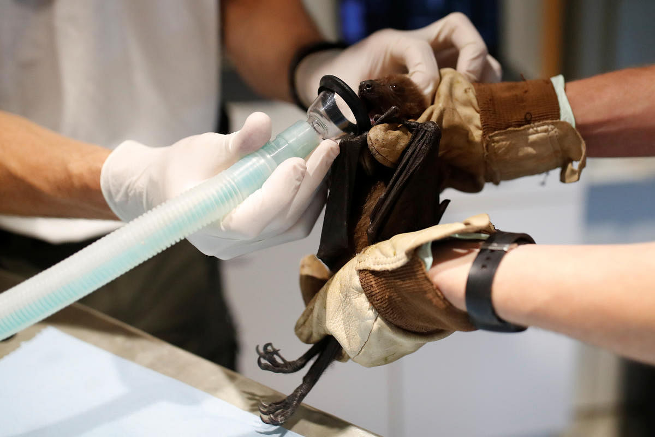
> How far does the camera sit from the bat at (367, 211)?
The camera is separated from the bat at (367, 211) by 55.5 centimetres.
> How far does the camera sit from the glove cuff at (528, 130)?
The camera is separated from the glove cuff at (528, 130) by 58.8 centimetres.
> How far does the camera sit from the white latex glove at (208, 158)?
The camera is separated from the white latex glove at (208, 158) by 55.2 centimetres.
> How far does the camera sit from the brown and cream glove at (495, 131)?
The camera is separated from the brown and cream glove at (495, 131) by 58.4 centimetres.
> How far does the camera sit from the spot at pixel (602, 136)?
The camera is separated from the spot at pixel (602, 136) by 62.4 centimetres.
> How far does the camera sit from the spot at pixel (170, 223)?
The camera is separated from the spot at pixel (170, 223) by 51.6 centimetres.
